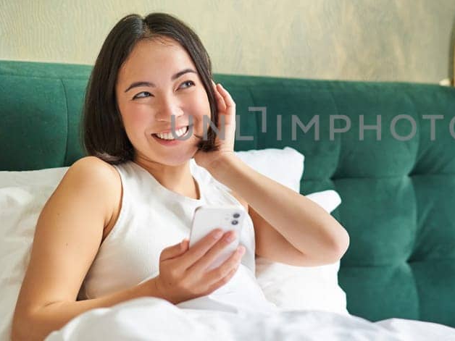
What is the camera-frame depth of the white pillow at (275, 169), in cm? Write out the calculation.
Edge pixels: (237, 151), (300, 184)
True span parallel to the image plane ≈ 14.3 cm
Apparent span = √((300 - 237)² + (184 - 151)²) = 71 px
Focal length ≈ 830 px
Depth = focal length × true span / apparent span = 830 × 14.3 / 71 = 167.2 cm
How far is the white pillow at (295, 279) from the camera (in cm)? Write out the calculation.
Edge pixels: (314, 192), (314, 310)
True span parallel to the image plane ≈ 21.0 cm
Apparent span = 310 - 192 = 118 px
Depth = focal length × true span / apparent span = 830 × 21.0 / 118 = 147.7 cm
